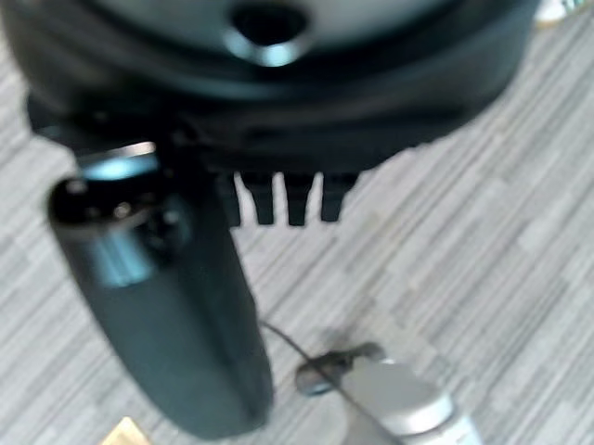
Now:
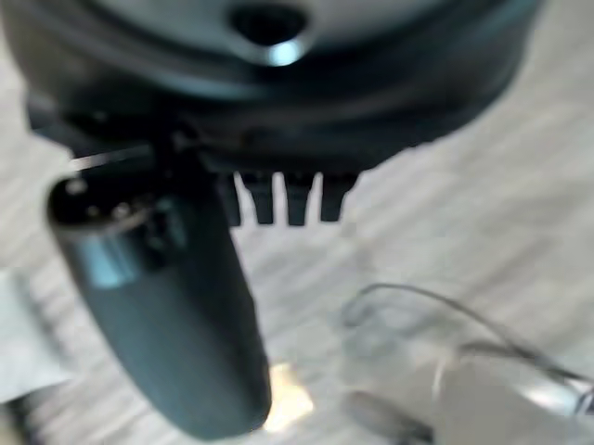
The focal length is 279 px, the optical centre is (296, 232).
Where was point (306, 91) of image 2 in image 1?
on the gripper
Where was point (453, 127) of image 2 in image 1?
on the gripper
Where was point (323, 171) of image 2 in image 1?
on the gripper
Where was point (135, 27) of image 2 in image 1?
on the gripper
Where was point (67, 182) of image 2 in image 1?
on the gripper
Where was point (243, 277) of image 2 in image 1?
on the gripper
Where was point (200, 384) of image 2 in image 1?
on the gripper
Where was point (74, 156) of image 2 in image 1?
on the gripper
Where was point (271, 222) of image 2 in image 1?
on the gripper
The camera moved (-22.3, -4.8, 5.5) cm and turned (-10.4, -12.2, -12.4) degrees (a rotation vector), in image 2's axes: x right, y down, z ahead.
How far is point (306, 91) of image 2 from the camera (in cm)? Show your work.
In image 1: it moves with the camera, so can't triangulate
Depth ≈ 5.0 cm
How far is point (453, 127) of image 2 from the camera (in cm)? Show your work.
In image 1: it moves with the camera, so can't triangulate
Depth ≈ 6.3 cm
